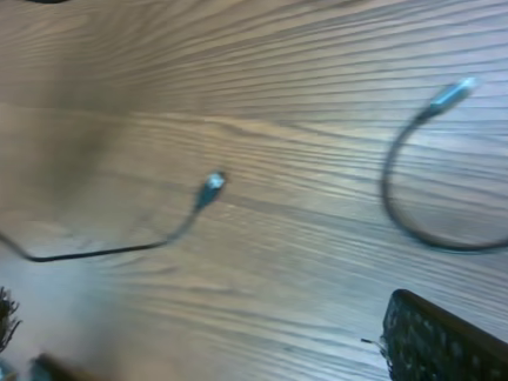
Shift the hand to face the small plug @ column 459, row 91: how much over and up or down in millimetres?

178 right and 11 up

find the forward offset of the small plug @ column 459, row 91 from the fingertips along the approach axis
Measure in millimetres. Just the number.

191

